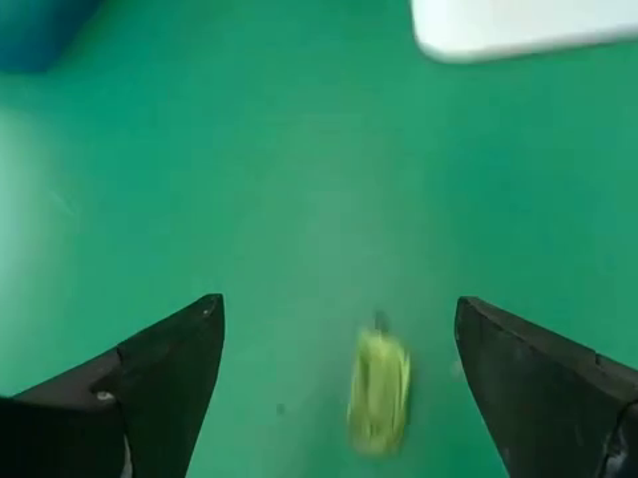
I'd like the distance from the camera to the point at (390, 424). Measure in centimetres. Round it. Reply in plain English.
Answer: Looking through the camera, the point at (390, 424) is about 16 cm away.
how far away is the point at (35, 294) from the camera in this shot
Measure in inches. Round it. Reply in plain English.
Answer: In camera coordinates, the point at (35, 294) has a depth of 9 in.
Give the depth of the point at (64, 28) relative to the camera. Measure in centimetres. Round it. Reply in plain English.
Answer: The point at (64, 28) lies at roughly 29 cm from the camera.
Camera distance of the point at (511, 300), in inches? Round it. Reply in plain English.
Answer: The point at (511, 300) lies at roughly 7 in from the camera.
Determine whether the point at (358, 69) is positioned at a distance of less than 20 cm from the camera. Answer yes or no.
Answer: no
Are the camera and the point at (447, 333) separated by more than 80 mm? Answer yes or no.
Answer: yes
